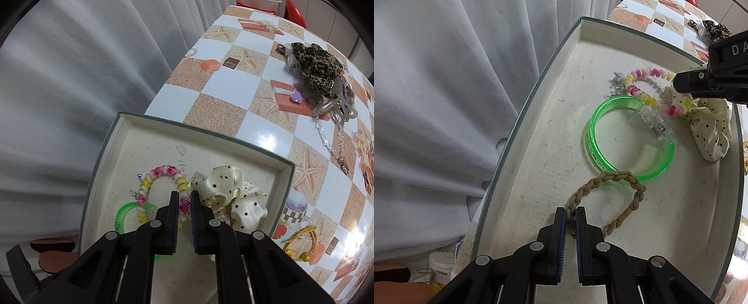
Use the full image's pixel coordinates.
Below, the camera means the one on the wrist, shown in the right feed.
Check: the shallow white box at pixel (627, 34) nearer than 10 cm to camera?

No.

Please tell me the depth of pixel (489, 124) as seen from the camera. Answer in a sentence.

The depth of pixel (489, 124) is 57.7 cm.

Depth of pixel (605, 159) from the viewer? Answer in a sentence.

The distance from the camera to pixel (605, 159) is 13.5 cm.

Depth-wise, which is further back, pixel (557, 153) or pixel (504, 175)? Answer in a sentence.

Out of pixel (557, 153) and pixel (504, 175), the one further from the camera is pixel (557, 153).

